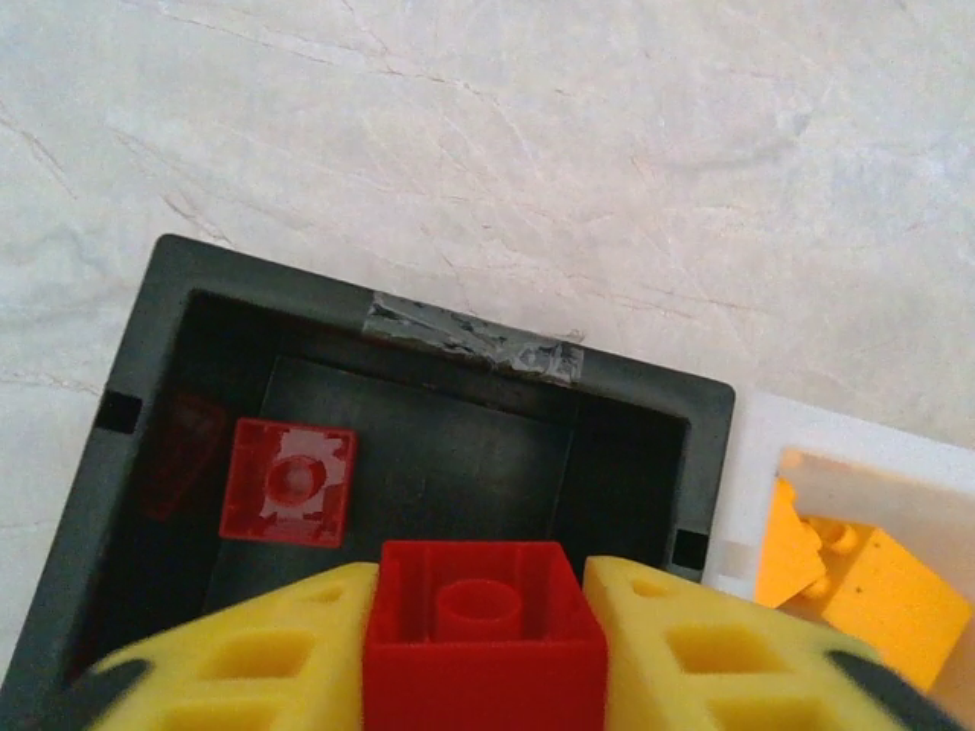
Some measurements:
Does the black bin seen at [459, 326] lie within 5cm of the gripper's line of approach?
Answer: Yes.
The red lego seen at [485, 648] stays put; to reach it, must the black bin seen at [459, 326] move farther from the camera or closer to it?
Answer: Closer.
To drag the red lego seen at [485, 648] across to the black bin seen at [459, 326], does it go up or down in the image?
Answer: Up.
